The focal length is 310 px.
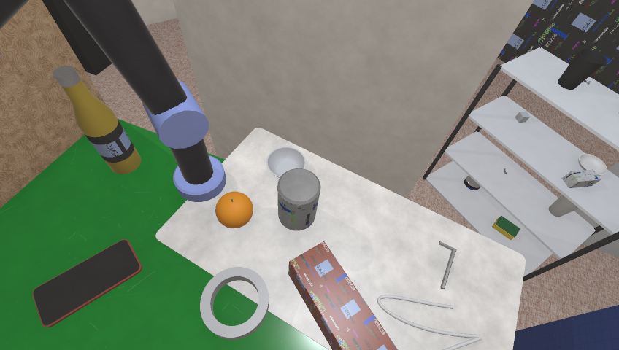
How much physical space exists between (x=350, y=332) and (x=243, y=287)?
19.6 centimetres

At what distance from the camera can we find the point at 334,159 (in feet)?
3.561

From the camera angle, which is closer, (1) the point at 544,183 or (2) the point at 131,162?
(2) the point at 131,162

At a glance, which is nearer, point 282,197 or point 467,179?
point 282,197

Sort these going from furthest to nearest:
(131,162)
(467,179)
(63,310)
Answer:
(467,179) > (131,162) > (63,310)

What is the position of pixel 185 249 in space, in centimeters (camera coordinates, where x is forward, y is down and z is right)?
(56.3, 13.4, -22.6)

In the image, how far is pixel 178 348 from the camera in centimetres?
47.7

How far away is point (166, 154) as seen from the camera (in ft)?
2.238

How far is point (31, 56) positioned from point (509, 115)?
5.064 ft

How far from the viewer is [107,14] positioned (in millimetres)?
317

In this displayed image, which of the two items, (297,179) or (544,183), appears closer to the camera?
(297,179)

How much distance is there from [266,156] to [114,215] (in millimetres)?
317

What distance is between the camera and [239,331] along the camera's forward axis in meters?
0.472

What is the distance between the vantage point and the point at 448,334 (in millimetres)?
508

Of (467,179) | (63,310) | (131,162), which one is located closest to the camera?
(63,310)

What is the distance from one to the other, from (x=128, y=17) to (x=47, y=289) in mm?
456

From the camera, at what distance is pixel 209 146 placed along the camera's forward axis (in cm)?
172.0

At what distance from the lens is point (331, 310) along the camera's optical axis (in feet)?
1.497

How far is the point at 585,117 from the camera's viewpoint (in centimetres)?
98.3

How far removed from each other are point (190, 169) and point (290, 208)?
0.196m

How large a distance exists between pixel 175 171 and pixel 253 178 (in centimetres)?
15.4

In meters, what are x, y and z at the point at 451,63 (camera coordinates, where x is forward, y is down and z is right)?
(0.679, -0.243, 0.310)

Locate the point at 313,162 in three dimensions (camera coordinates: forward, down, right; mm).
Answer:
(696, -29, 9)
